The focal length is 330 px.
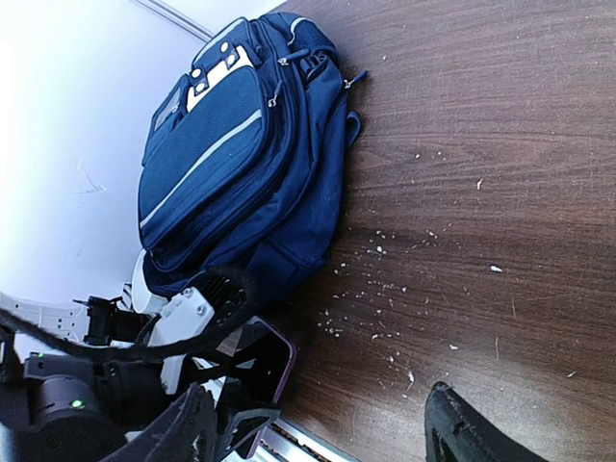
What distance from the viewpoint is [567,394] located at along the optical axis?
5.78 inches

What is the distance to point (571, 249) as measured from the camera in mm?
173

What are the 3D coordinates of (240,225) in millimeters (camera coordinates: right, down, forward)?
(-68, -3, 300)

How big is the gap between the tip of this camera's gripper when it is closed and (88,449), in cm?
11.6

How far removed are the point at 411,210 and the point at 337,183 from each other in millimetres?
75

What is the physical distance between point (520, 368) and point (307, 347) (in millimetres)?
194

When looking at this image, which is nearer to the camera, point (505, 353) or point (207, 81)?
point (505, 353)

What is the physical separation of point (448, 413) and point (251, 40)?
0.441 m

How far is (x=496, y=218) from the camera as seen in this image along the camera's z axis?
0.717 ft

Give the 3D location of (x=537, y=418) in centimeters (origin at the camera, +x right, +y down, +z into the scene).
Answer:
(14.9, 12.5, 15.4)

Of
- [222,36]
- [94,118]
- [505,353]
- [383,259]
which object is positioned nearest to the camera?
[505,353]

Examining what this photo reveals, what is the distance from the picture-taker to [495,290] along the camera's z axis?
0.205 meters

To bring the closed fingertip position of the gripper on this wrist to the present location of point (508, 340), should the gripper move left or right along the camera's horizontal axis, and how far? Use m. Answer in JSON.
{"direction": "right", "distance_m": 0.133}

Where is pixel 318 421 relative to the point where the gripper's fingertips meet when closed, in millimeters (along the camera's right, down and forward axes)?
(3, 124, 176)

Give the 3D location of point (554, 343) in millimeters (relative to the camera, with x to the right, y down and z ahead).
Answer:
(159, 75, 164)

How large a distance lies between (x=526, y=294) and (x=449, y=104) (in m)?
0.182

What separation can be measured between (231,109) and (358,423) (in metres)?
0.331

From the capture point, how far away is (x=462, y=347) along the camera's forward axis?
209 mm

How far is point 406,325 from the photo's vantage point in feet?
0.801

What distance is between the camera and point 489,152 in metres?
0.234

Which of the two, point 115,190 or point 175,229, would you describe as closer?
point 175,229

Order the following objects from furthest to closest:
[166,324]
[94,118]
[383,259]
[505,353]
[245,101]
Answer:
1. [94,118]
2. [245,101]
3. [383,259]
4. [166,324]
5. [505,353]

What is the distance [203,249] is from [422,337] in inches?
8.71

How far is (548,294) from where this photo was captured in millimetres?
178

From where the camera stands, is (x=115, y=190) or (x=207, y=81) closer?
(x=207, y=81)

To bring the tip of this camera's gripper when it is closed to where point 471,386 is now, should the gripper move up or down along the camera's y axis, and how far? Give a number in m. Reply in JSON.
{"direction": "down", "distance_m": 0.057}

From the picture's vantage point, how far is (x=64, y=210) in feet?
2.031
